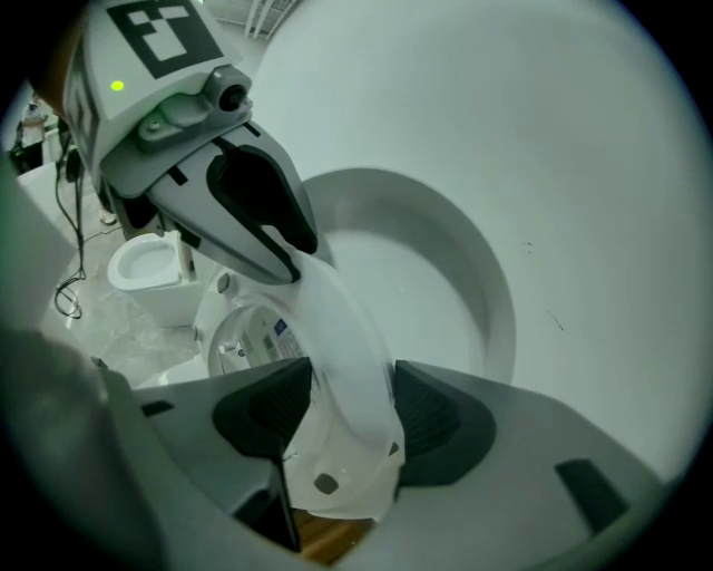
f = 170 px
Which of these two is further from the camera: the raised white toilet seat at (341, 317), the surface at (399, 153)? The surface at (399, 153) is the farther one.
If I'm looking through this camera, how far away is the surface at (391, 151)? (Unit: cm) The camera is 16.2 centimetres from the surface at (391, 151).
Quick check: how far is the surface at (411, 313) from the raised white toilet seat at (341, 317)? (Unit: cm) 6.7 centimetres or so.
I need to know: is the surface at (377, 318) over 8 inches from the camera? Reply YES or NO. NO.
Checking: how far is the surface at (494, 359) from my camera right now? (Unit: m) Maybe 0.083 metres.
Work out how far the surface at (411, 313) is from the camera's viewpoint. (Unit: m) 0.136 metres from the camera.
